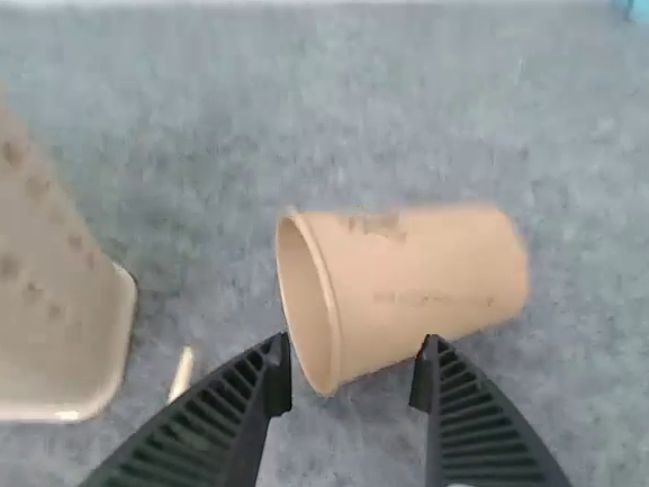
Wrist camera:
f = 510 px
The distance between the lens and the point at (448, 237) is 8 in.
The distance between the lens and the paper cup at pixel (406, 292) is 7 in.
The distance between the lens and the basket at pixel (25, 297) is 6 in.
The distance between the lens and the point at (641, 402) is 9 in.
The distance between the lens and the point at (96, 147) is 11 in.
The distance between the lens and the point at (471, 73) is 13 in.
